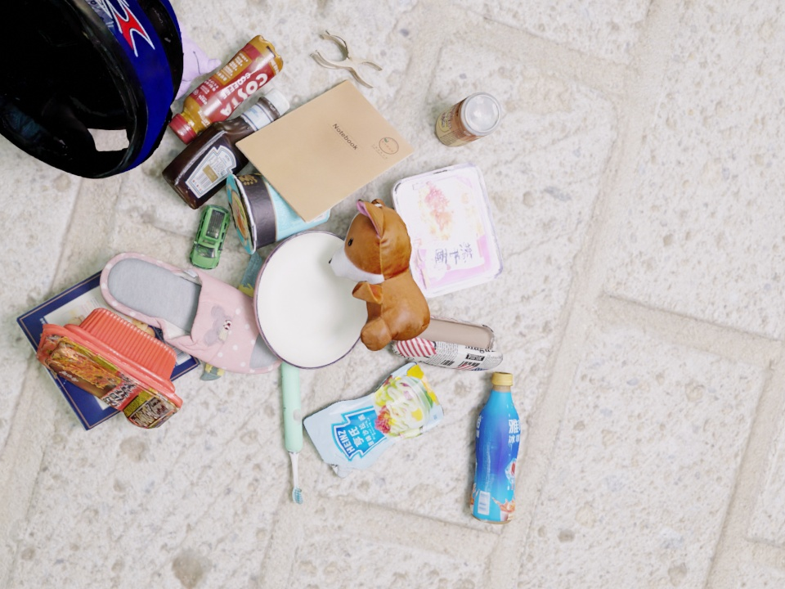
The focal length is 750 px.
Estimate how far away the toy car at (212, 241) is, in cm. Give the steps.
Edges: (218, 205), (201, 268)
Real size parallel to the image plane ≈ 9.1 cm
Apparent size = √((218 − 201)² + (268 − 205)²) = 65 px
Depth = focal length × real size / apparent size = 750 × 9.1 / 65 = 105.0 cm
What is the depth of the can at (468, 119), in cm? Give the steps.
Edges: (436, 136), (500, 104)
Real size parallel to the image plane ≈ 10.0 cm
Apparent size = √((500 − 436)² + (136 − 104)²) = 72 px
Depth = focal length × real size / apparent size = 750 × 10.0 / 72 = 104.2 cm
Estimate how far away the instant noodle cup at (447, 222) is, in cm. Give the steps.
Edges: (433, 170), (465, 289)
Real size parallel to the image plane ≈ 17.7 cm
Apparent size = √((465 − 433)² + (289 − 170)²) = 123 px
Depth = focal length × real size / apparent size = 750 × 17.7 / 123 = 107.9 cm
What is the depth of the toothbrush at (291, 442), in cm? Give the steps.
Edges: (288, 364), (297, 503)
Real size parallel to the image plane ≈ 20.1 cm
Apparent size = √((297 − 288)² + (503 − 364)²) = 139 px
Depth = focal length × real size / apparent size = 750 × 20.1 / 139 = 108.5 cm
